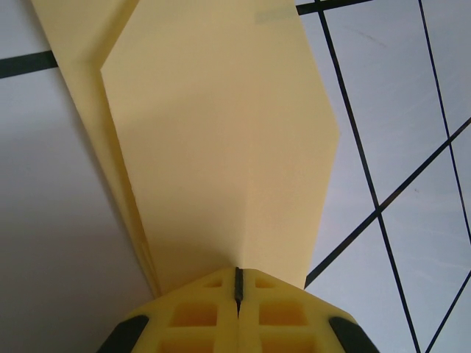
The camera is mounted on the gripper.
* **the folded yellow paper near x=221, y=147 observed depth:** 9 cm
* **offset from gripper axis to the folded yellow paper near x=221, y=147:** 1 cm to the left, then 4 cm up
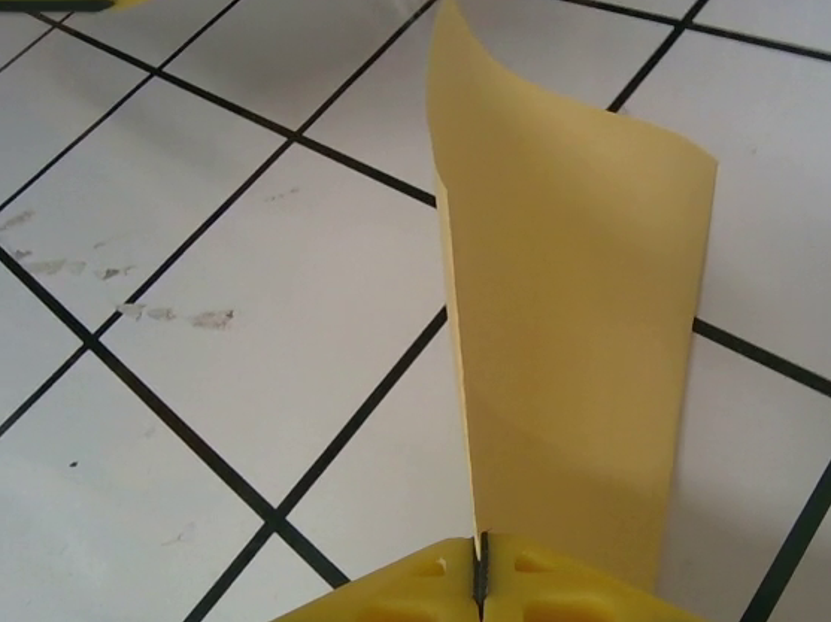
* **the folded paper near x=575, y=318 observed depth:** 15 cm
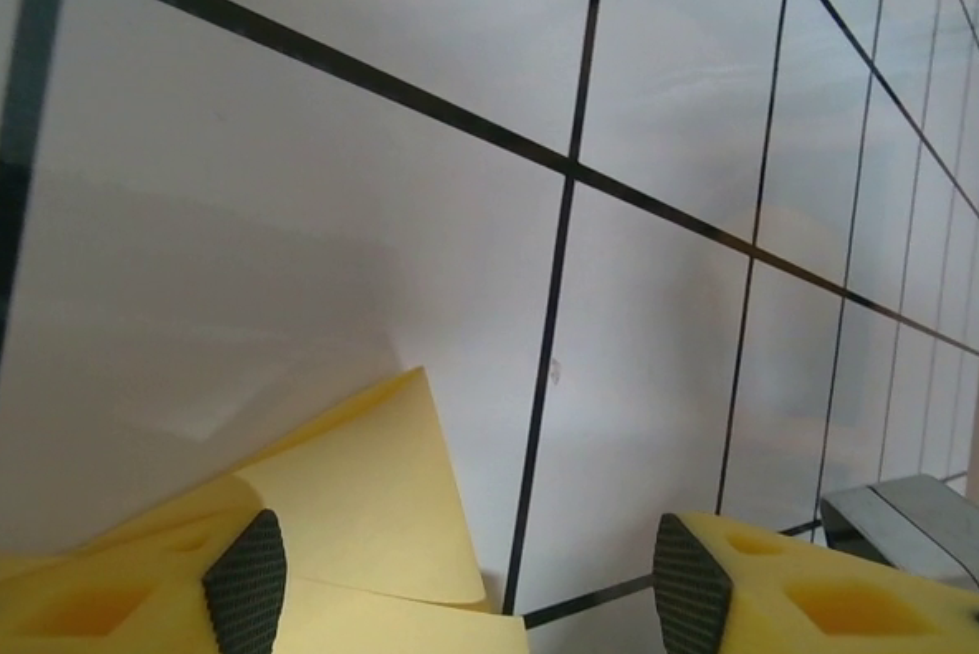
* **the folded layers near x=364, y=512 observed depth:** 11 cm
